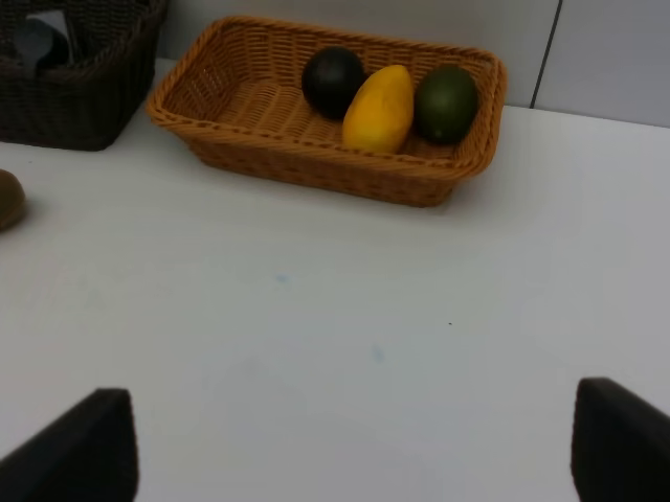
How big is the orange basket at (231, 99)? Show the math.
Physical span ≈ 30.0 cm
Opposite edges: (159, 86), (498, 134)
Span in the image = √((498 - 159)² + (134 - 86)²) = 342 px
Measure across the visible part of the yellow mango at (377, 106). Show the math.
Physical span ≈ 5.4 cm
Opposite edges: (352, 103), (412, 112)
Span in the image = √((412 - 352)² + (112 - 103)²) = 61 px
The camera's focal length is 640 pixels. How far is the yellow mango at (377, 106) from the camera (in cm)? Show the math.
Depth = focal length × physical span / span in the image = 640 × 5.4 / 61 = 56.7 cm
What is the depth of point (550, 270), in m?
0.527
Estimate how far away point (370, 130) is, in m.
0.555
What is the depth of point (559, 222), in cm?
56.6
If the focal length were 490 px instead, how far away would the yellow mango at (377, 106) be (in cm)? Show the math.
Depth = focal length × physical span / span in the image = 490 × 5.4 / 61 = 43.4 cm
